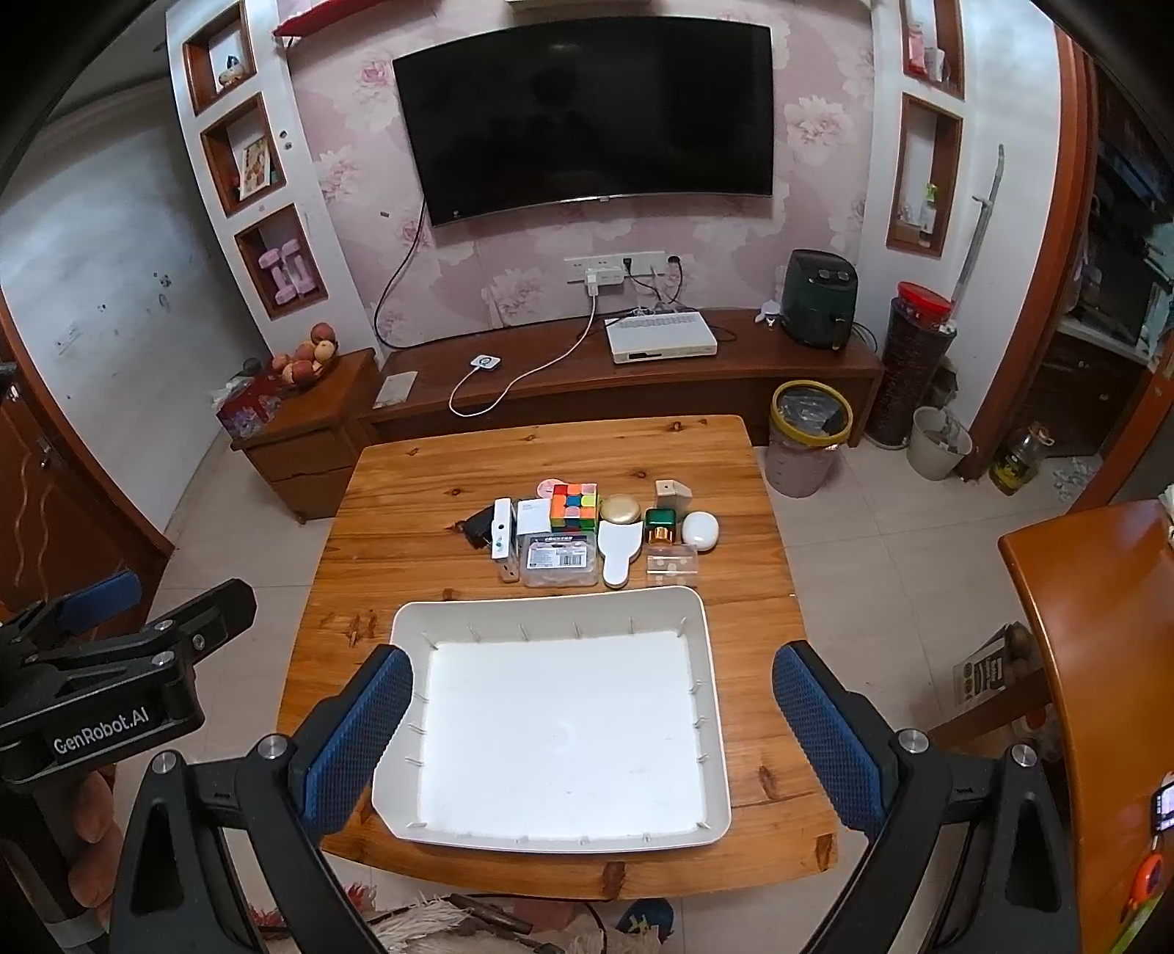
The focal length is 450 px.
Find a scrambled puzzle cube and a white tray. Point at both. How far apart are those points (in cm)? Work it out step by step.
Scrambled puzzle cube: pixel (572, 501), depth ≈ 53.9 cm
White tray: pixel (560, 723), depth ≈ 42.9 cm
Difference in the image plane ≈ 23.0 cm
Depth difference = 53.9 − 42.9 = 11.0 cm
Total distance = √(difference in the image plane² + depth difference²) = √(23.0² + 11.0²) = 25.5 cm
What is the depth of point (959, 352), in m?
1.198
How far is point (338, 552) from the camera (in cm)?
59.1
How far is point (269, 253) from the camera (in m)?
1.048
